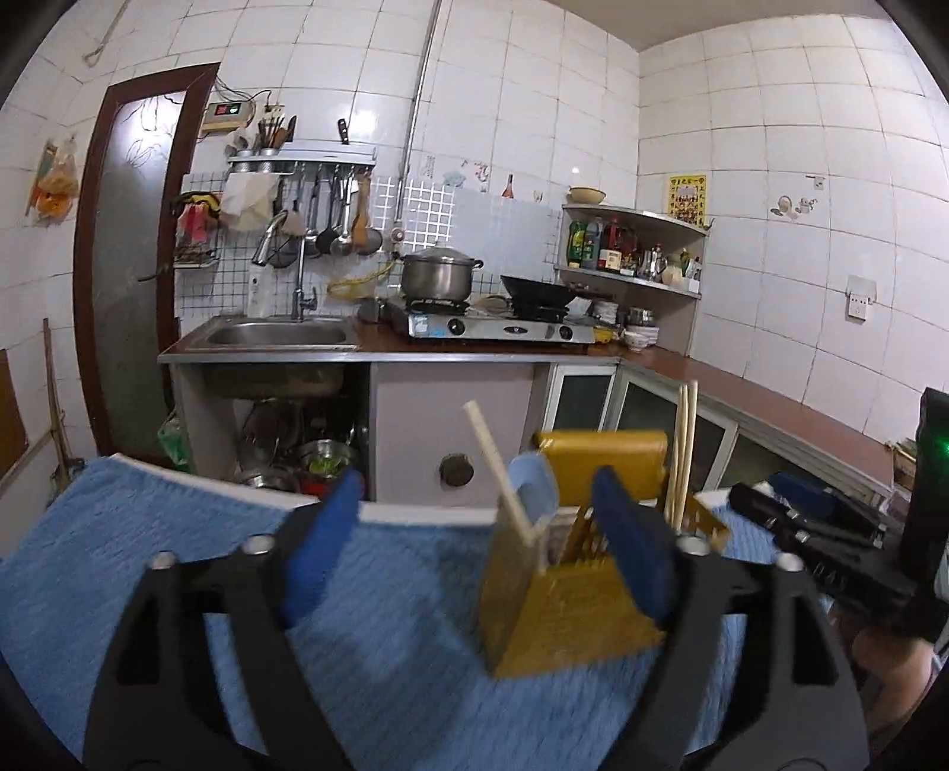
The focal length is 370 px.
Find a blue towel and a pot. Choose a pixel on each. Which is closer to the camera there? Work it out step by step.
Blue towel: pixel (386, 641), depth ≈ 21.4 cm
Pot: pixel (439, 276), depth ≈ 113.3 cm
Comparison: 21.4 < 113.3
Answer: blue towel
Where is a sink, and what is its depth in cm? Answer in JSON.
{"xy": [279, 335], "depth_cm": 102.3}
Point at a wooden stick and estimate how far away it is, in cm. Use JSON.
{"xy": [502, 475], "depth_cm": 19.2}
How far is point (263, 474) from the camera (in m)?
1.096
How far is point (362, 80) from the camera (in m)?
1.093
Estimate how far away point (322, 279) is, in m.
1.285
